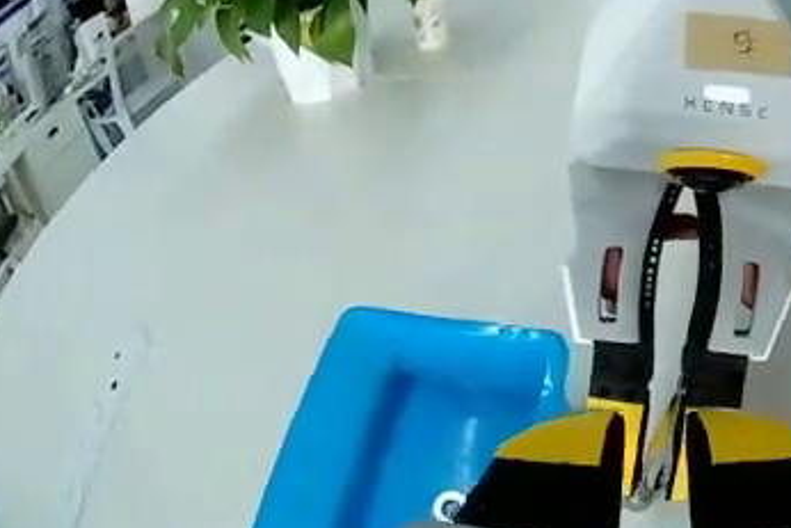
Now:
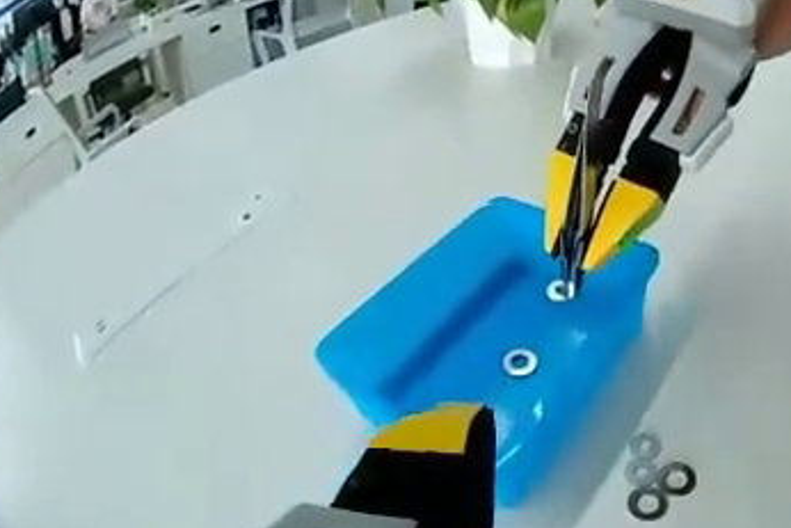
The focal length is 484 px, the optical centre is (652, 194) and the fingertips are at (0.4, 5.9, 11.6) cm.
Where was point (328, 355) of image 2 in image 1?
out of view
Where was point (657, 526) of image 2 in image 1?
out of view
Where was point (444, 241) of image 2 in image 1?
[315, 379]
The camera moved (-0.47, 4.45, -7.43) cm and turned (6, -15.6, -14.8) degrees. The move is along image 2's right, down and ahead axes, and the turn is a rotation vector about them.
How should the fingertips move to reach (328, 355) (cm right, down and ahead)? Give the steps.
Match in image 1: out of view, so can't triangulate
Estimated depth ≈ 19.2 cm
Right of the camera ≈ -16.2 cm
Down from the camera ≈ 8.0 cm
Offset = (right, down, depth) - fingertips = (-16.2, 8.0, 19.2) - (0.4, 5.9, 11.6) = (-16.6, 2.1, 7.6) cm
Between the fingers? no
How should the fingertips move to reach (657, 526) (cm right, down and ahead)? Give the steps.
Match in image 1: out of view, so can't triangulate
Estimated depth ≈ 18.5 cm
Right of the camera ≈ 0.2 cm
Down from the camera ≈ 15.4 cm
Offset = (right, down, depth) - fingertips = (0.2, 15.4, 18.5) - (0.4, 5.9, 11.6) = (-0.2, 9.5, 6.9) cm
Between the fingers? no
